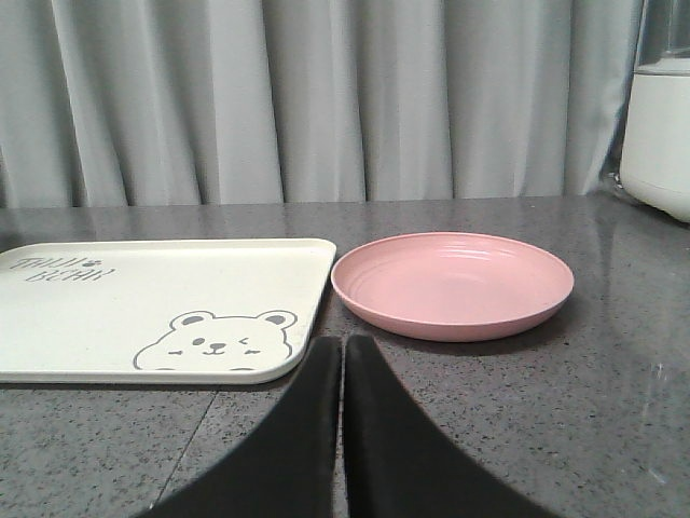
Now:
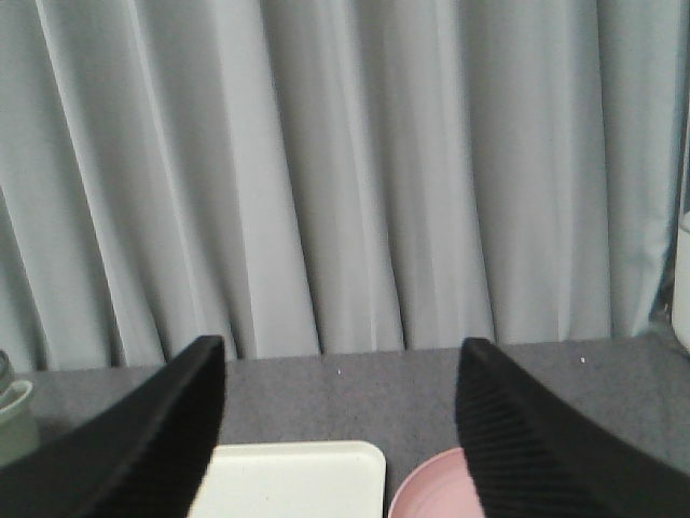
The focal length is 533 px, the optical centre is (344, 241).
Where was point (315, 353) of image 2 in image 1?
[278, 201]
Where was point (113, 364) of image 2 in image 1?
[75, 204]
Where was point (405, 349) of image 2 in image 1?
[366, 200]
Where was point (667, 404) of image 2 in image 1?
[606, 229]
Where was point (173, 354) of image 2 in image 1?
[135, 199]
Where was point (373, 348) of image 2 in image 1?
[335, 198]
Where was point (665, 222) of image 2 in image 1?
[622, 80]
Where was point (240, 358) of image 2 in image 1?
[204, 204]
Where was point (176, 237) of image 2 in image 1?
[145, 71]
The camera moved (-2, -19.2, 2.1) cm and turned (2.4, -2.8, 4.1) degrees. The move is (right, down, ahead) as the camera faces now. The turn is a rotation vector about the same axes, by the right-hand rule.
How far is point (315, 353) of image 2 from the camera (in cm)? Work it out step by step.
Same point in image 1: (278, 201)
Lens distortion: small
Corrected for the turn = (278, 201) rotated by (-2.4, 2.8, -4.1) degrees = (303, 227)
Shift in y = 227 - 353 = -126 px
Pixels from centre = 227 - 241 = -14 px
Depth = (focal length * move down - pixels from centre * move ahead) / shift = (533 * (-19.2) - (-14) * 2.1) / (-126) = (-10233.6 - (-29.4)) / (-126) = -10204.2 / (-126) = 81.0 cm
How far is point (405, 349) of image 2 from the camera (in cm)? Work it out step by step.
Same point in image 1: (366, 200)
Lens distortion: small
Corrected for the turn = (366, 200) rotated by (-2.4, 2.8, -4.1) degrees = (390, 220)
Shift in y = 220 - 349 = -129 px
Pixels from centre = 220 - 241 = -21 px
Depth = (focal length * move down - pixels from centre * move ahead) / shift = (533 * (-19.2) - (-21) * 2.1) / (-129) = (-10233.6 - (-44.1)) / (-129) = -10189.5 / (-129) = 79.0 cm
